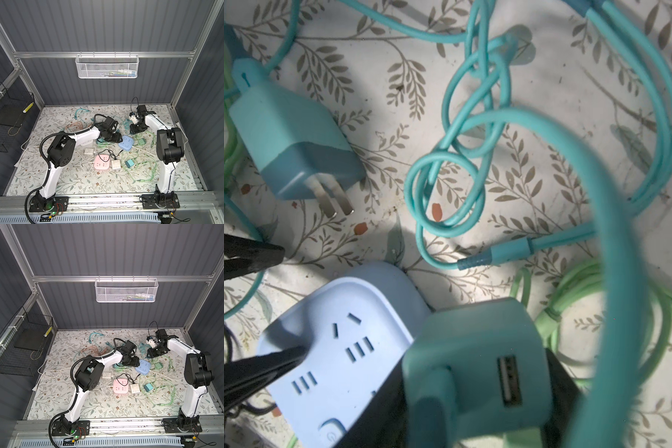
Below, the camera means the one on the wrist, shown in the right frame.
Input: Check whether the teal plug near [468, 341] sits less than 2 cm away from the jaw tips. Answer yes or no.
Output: no
